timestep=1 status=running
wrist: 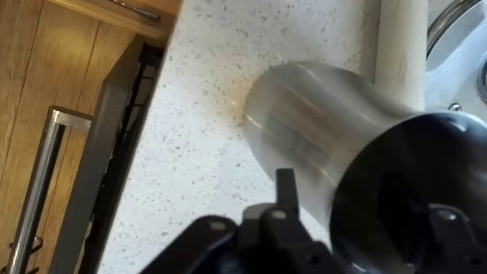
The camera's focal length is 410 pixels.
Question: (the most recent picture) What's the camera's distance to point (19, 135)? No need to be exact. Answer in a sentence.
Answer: Point (19, 135) sits about 45 inches away.

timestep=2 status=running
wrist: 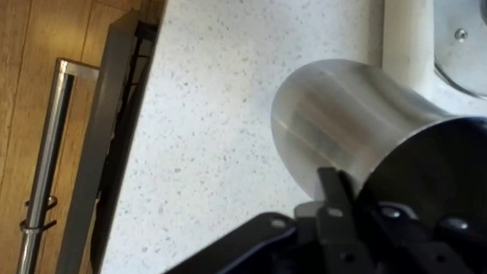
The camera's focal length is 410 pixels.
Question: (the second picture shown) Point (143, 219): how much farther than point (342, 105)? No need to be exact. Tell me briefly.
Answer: Roughly 6 inches.

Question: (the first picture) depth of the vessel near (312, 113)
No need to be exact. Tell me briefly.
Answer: 8 inches, roughly.

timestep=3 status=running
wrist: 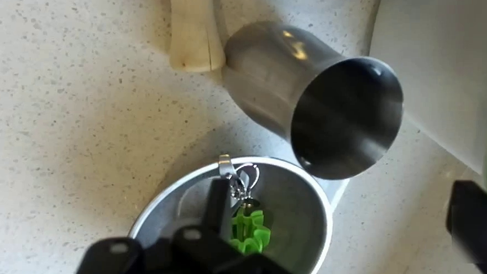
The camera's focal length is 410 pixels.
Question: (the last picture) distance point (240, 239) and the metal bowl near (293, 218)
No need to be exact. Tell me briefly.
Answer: Somewhere around 2 inches.

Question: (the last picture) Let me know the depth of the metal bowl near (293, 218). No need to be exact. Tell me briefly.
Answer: Roughly 16 inches.

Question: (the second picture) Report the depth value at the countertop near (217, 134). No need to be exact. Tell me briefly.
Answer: 13 inches or so.

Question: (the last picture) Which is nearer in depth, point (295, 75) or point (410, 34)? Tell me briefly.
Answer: Should be point (295, 75).

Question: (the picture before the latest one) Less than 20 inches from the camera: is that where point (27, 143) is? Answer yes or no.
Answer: no

